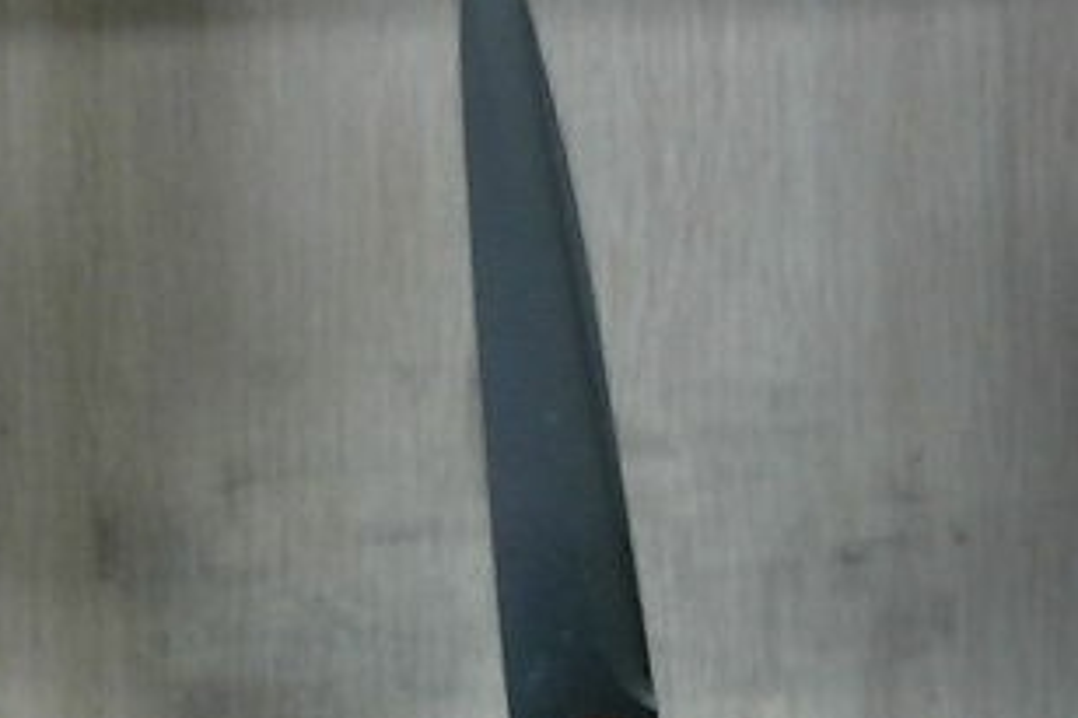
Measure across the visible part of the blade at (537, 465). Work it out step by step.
Physical size ≈ 1.2 cm
Edge pixels: (489, 470), (618, 458)
Size in the image = sqrt((618 - 489)^2 + (470 - 458)^2) = 130 px
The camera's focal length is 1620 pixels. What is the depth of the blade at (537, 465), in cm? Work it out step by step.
Distance = focal length * physical size / size in the image = 1620 * 1.2 / 130 = 15.0 cm
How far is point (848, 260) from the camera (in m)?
0.215
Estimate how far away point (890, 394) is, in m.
0.215
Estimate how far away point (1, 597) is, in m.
0.216
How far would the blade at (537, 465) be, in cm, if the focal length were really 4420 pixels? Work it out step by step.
Distance = focal length * physical size / size in the image = 4420 * 1.2 / 130 = 40.8 cm
